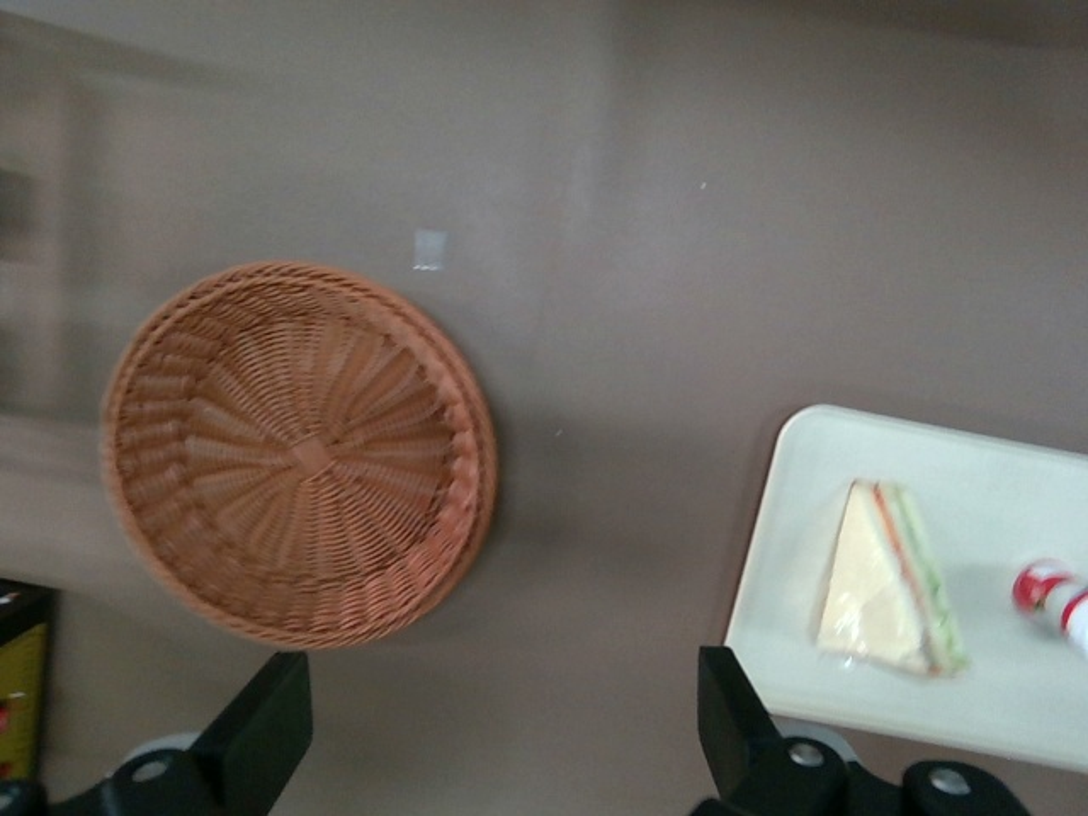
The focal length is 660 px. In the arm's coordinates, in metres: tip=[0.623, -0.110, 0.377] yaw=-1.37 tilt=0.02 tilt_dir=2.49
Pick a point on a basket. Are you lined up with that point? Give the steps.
Basket: pixel (298, 449)
Where the gripper would land: (538, 399)
Error right in the image ≈ -0.192 m
Error up in the image ≈ -0.037 m
Image right, in the arm's axes = (cos(yaw), sin(yaw)) = (cos(-1.37), sin(-1.37)) = (0.199, -0.980)
Image up, in the arm's axes = (-sin(yaw), cos(yaw)) = (0.980, 0.199)
Move = error right · image right + error up · image up = -0.192 · (0.199, -0.980) + (-0.037) · (0.980, 0.199) = (-0.074, 0.181) m
New position = tip + move = (0.623, -0.110) + (-0.074, 0.181) = (0.549, 0.071) m
Distance to move = √((-0.074)² + 0.181²) = 0.196 m
Lined up (within 0.02 m)? 0.196 ≥ 0.02, so no
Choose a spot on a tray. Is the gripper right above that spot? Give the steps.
Tray: pixel (816, 461)
Where the gripper would land: (538, 399)
Error right in the image ≈ 0.226 m
Error up in the image ≈ -0.052 m
Image right, in the arm's axes = (cos(yaw), sin(yaw)) = (cos(-1.37), sin(-1.37)) = (0.199, -0.980)
Image up, in the arm's axes = (-sin(yaw), cos(yaw)) = (0.980, 0.199)
Move = error right · image right + error up · image up = 0.226 · (0.199, -0.980) + (-0.052) · (0.980, 0.199) = (-0.006, -0.232) m
New position = tip + move = (0.623, -0.110) + (-0.006, -0.232) = (0.617, -0.342) m
Distance to move = √((-0.006)² + (-0.232)²) = 0.232 m
Lined up (within 0.02 m)? 0.232 ≥ 0.02, so no
